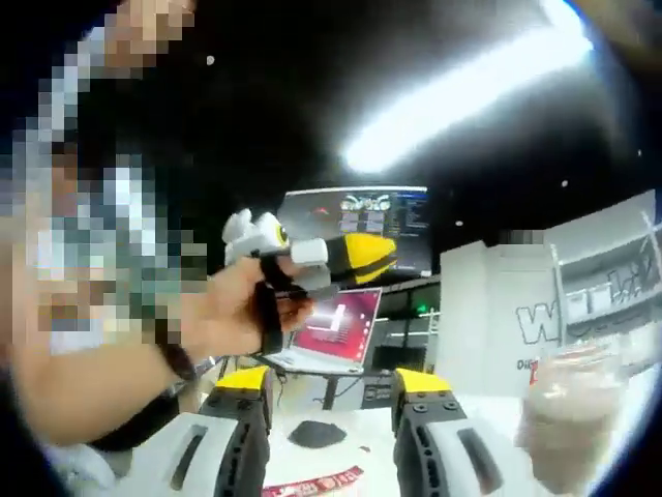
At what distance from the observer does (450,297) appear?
2579 mm

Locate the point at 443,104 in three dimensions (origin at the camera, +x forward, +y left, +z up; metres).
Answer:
(1.090, -0.786, 1.159)

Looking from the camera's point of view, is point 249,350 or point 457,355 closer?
point 249,350

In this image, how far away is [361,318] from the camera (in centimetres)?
60.6

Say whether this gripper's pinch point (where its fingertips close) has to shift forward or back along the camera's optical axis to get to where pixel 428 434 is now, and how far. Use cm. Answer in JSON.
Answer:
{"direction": "back", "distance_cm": 7.6}

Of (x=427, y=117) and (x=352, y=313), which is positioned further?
(x=427, y=117)

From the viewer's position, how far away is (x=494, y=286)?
7.411ft

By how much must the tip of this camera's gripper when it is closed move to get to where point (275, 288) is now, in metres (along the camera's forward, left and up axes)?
(0.059, 0.062, 0.036)

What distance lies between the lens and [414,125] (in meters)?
1.343

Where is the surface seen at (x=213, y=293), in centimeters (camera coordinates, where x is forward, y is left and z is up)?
(14.9, 9.2, -2.1)

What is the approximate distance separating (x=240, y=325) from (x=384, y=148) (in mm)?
1855

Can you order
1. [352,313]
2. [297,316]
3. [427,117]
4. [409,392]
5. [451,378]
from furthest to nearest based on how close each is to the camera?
[451,378] > [427,117] > [352,313] > [297,316] > [409,392]

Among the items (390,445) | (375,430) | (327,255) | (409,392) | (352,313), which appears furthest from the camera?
(352,313)

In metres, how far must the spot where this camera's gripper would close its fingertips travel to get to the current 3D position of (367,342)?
0.455

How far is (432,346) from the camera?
7.698 ft

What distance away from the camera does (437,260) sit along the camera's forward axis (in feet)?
10.324

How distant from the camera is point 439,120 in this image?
48.16 inches

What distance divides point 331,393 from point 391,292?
379.6 cm

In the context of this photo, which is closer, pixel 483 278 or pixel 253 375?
pixel 253 375

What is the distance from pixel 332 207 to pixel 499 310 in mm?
2567

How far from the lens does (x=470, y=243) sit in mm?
2622

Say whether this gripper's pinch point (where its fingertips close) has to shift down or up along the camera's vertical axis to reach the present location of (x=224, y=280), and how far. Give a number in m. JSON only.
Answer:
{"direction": "up", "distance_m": 0.044}

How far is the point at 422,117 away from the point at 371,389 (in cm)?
248.6

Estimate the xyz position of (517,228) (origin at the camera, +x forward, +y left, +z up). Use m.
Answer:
(2.068, -2.409, 0.497)

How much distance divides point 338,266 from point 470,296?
2.792 metres

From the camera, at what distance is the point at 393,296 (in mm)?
4167
